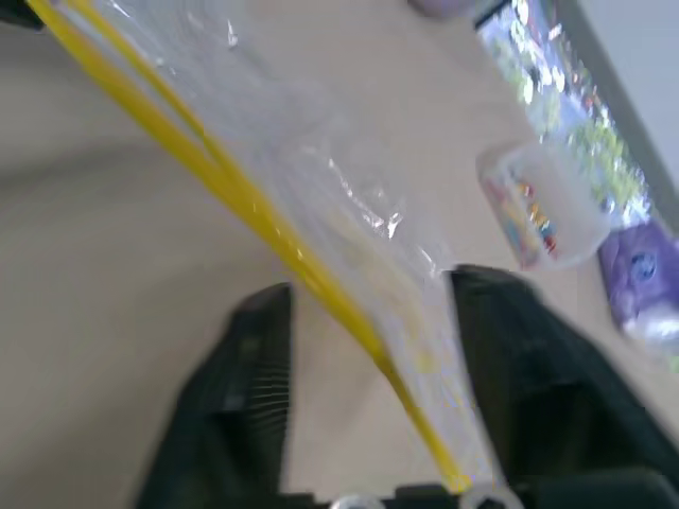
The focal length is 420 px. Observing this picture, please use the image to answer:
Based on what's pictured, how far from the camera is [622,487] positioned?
0.053 meters

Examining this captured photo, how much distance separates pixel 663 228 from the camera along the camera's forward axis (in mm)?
328

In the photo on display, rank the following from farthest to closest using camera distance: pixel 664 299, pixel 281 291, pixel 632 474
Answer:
pixel 664 299 → pixel 281 291 → pixel 632 474

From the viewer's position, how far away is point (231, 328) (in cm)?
7.9

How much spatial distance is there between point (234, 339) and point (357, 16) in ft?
0.947

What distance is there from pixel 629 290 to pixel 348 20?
29.7 centimetres

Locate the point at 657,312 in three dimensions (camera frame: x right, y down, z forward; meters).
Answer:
(0.249, 0.045, 0.317)

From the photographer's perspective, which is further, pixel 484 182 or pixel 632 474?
pixel 484 182

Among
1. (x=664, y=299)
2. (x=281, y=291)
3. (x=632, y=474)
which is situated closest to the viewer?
(x=632, y=474)

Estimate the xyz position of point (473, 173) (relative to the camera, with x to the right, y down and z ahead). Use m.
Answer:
(0.108, -0.062, 0.321)

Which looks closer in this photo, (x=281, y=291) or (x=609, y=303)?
(x=281, y=291)

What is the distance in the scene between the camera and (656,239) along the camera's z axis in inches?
12.79

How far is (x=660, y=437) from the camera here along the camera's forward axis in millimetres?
58

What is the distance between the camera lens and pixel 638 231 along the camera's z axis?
33.2 centimetres

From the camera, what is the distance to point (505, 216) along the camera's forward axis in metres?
0.325

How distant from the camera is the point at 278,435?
81 mm

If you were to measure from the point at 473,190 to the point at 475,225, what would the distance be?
32mm

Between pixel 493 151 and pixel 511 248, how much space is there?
91 millimetres

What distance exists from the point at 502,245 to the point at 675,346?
0.157 metres

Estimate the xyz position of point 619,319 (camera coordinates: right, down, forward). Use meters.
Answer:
(0.229, 0.053, 0.331)

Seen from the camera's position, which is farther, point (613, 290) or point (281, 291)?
point (613, 290)

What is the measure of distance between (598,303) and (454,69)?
0.242 meters

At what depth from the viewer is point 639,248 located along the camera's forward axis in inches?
12.92
